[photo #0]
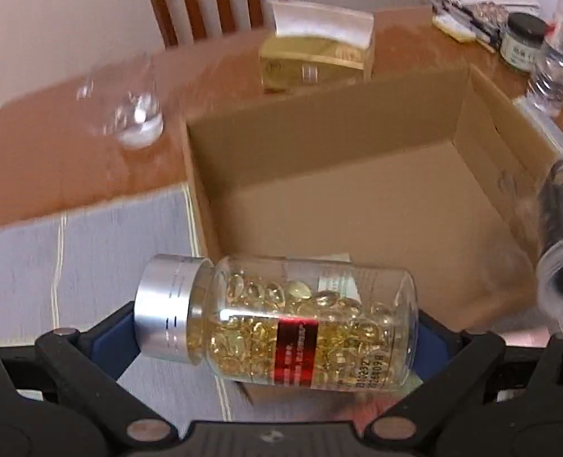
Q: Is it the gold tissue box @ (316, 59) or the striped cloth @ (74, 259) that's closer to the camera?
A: striped cloth
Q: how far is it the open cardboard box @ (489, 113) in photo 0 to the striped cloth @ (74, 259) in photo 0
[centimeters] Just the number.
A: 42.7
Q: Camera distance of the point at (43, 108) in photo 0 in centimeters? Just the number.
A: 53.9
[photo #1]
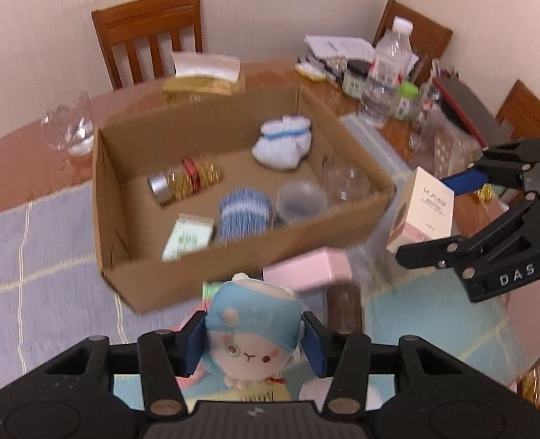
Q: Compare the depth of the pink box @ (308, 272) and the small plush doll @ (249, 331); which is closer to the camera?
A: small plush doll
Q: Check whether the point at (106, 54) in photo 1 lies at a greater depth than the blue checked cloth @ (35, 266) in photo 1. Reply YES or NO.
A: YES
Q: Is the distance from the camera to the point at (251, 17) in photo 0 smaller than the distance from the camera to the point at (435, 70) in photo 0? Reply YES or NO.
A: NO
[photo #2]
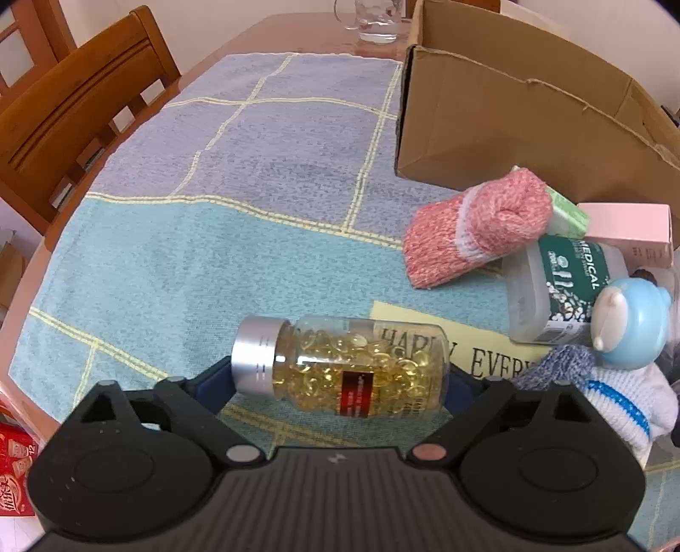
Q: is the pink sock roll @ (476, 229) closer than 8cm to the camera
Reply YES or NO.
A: NO
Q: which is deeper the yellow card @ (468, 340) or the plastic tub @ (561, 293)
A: yellow card
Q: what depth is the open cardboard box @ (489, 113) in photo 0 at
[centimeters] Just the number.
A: 35.2
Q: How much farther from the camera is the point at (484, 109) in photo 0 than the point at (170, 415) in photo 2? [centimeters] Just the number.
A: 28.3
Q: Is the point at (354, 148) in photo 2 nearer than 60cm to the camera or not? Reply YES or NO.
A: YES
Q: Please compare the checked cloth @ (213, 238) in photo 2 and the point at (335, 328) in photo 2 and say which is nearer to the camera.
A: point at (335, 328) in photo 2
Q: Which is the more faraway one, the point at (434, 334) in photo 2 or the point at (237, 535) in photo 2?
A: point at (434, 334) in photo 2
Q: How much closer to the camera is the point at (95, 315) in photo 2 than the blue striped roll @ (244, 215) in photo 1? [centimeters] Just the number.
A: 15.5
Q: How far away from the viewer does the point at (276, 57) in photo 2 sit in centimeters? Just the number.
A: 34.0
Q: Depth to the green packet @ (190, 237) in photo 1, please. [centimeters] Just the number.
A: 32.7
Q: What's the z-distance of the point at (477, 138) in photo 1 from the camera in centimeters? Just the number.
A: 30.6
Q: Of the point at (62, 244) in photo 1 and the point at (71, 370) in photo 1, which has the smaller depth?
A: point at (71, 370) in photo 1
